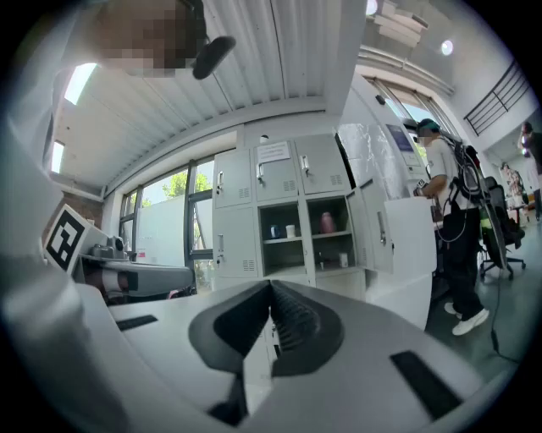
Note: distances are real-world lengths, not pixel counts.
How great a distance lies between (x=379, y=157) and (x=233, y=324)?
1.379 m

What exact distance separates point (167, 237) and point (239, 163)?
144.5 centimetres

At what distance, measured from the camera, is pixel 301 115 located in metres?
1.337

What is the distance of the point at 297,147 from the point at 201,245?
137.5 centimetres

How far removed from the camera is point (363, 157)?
87.2cm

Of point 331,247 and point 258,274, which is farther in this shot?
point 331,247

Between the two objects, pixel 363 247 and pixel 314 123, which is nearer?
pixel 363 247

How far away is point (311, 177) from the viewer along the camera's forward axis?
791 millimetres

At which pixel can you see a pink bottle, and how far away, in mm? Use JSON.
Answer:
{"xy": [326, 222], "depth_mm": 780}

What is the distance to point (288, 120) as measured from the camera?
1.321 meters

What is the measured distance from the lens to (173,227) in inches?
54.82

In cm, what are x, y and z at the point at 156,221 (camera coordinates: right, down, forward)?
(-160.2, 5.4, 139.8)

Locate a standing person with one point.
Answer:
(449, 221)

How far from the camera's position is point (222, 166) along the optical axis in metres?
0.763

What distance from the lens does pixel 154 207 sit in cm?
141.8

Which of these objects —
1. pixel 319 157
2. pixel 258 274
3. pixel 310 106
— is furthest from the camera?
pixel 310 106

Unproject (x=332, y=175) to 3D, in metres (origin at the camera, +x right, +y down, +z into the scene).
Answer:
(0.409, -0.287, 0.804)

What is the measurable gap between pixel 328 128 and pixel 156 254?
281.3 cm

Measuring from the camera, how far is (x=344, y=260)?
701mm
